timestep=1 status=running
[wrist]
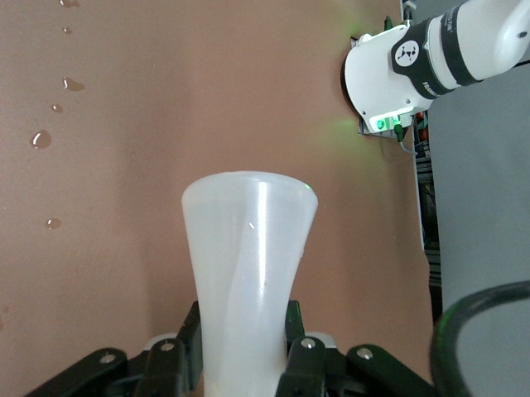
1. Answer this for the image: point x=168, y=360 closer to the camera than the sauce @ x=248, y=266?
yes
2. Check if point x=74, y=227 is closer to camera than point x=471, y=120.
yes
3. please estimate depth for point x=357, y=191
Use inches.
22.9
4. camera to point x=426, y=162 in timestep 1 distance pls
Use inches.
51.0
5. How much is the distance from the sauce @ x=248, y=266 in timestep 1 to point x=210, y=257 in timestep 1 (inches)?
0.7
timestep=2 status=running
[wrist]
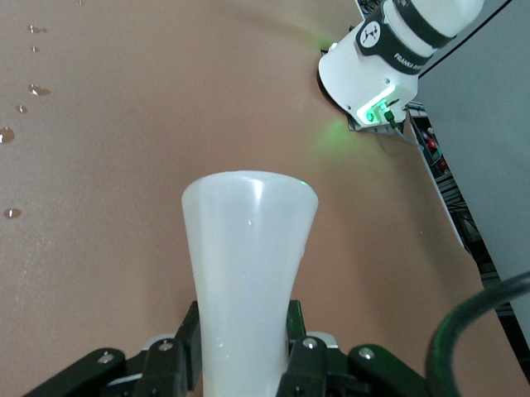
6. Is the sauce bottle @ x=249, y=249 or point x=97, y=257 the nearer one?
sauce bottle @ x=249, y=249
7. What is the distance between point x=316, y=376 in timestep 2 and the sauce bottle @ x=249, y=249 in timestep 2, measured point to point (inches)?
2.7
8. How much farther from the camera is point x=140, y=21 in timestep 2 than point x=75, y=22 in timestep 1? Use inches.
4.5
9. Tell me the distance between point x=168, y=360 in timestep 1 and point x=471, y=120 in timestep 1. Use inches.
52.9
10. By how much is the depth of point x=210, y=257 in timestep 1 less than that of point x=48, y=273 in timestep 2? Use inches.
4.8
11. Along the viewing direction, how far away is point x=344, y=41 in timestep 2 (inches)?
21.7
